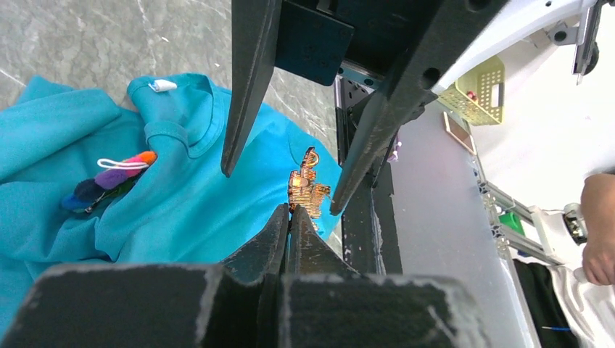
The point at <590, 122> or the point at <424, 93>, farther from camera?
The point at <590, 122>.
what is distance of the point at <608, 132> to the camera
About 138.7cm.
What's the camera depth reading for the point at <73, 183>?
About 23.1cm.
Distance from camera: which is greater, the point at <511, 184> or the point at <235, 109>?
The point at <511, 184>.
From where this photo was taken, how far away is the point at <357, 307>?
About 3.1cm.
